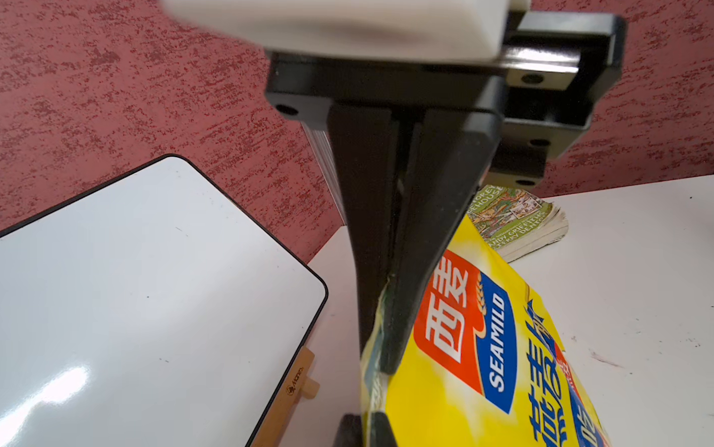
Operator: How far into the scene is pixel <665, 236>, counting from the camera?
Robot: About 42.8 cm.
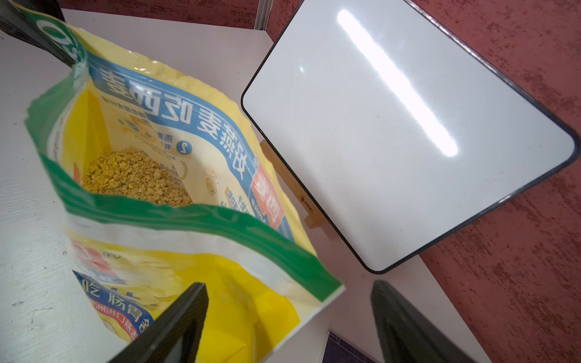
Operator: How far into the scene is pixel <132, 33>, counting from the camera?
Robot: About 51.6 cm.
